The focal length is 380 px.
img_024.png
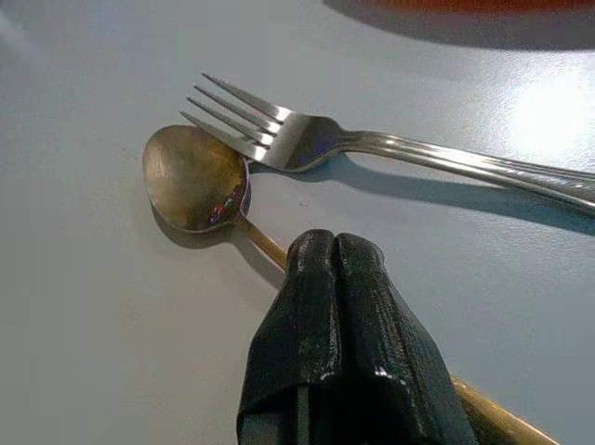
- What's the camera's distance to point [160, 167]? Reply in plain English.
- From the lens, point [160, 167] is about 15.2 cm away.
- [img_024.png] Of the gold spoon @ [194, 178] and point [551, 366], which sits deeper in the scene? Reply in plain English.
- Between the gold spoon @ [194, 178] and point [551, 366], the more distant from the lens is the gold spoon @ [194, 178].
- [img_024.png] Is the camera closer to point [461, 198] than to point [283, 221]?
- yes
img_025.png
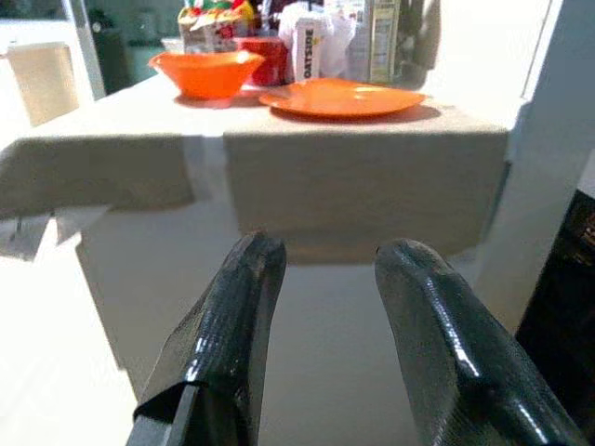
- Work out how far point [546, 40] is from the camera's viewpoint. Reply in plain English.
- In camera coordinates, point [546, 40] has a depth of 40.0 cm.
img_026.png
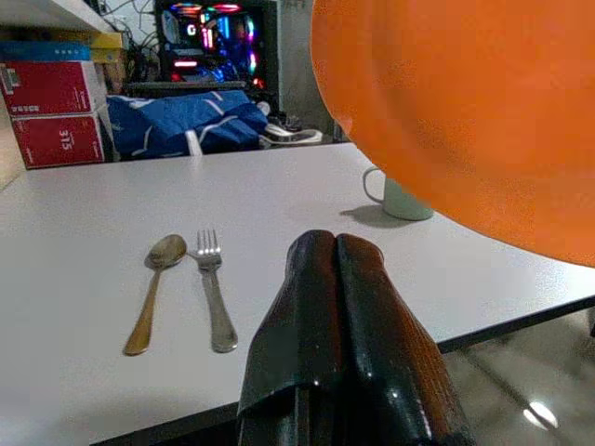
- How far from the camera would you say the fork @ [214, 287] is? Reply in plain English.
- The camera sees the fork @ [214, 287] at a depth of 38.9 cm.
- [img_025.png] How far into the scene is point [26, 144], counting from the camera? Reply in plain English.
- Along the camera's viewing axis, point [26, 144] is 40.9 cm out.
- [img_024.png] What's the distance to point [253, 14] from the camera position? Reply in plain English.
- As far as I can tell, point [253, 14] is 19.1 cm from the camera.
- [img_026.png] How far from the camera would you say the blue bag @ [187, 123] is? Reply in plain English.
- The distance from the camera to the blue bag @ [187, 123] is 87.2 cm.
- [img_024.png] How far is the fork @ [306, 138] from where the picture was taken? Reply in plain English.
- The fork @ [306, 138] is at a depth of 13.7 cm.
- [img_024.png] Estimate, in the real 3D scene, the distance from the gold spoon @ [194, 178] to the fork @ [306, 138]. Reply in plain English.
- The 3D distance between the gold spoon @ [194, 178] and the fork @ [306, 138] comes to 4.5 cm.
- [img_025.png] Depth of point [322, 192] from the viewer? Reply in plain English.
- Relative to the camera, point [322, 192] sits at a depth of 46.2 cm.
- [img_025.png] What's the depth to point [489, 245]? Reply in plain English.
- As far as I can tell, point [489, 245] is 52.1 cm from the camera.
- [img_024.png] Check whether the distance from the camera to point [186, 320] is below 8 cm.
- no
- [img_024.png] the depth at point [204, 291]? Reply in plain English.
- The distance from the camera to point [204, 291] is 13.1 cm.
